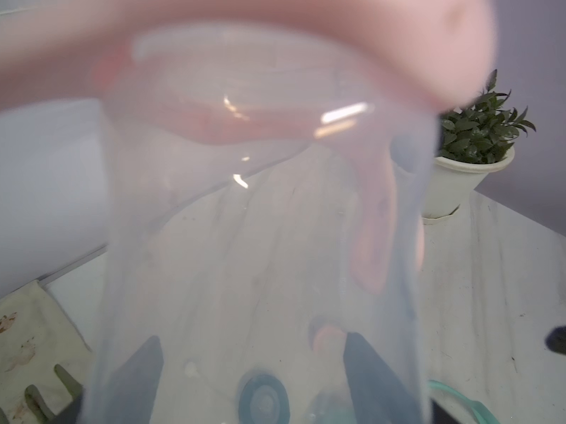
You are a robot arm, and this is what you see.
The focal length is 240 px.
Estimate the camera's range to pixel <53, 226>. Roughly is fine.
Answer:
0.37m
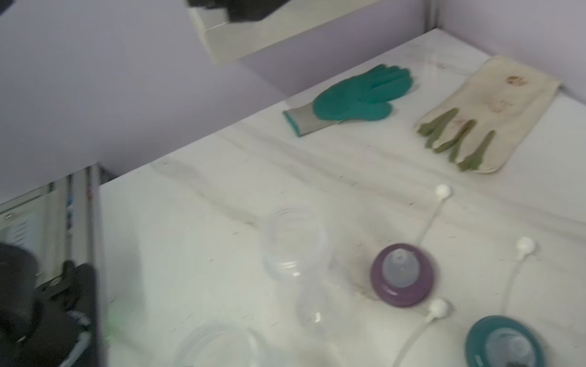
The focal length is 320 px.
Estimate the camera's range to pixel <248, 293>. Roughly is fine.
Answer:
0.38m
